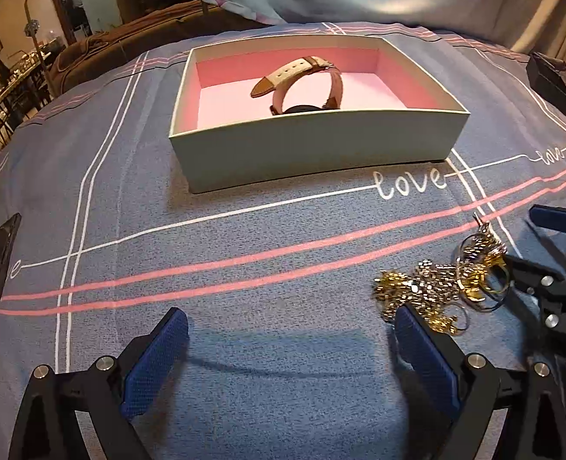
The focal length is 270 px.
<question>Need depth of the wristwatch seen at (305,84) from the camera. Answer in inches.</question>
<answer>It's roughly 9.4 inches from the lens.</answer>
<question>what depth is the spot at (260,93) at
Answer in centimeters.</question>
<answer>I'd say 15.5 centimeters.</answer>
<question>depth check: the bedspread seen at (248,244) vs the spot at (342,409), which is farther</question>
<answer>The bedspread seen at (248,244), I'd say.</answer>
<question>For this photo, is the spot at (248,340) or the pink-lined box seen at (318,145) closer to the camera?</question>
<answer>The spot at (248,340) is closer to the camera.</answer>
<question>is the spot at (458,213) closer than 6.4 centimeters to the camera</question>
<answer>No.</answer>
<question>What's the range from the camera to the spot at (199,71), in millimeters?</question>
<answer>About 224 millimeters from the camera.</answer>
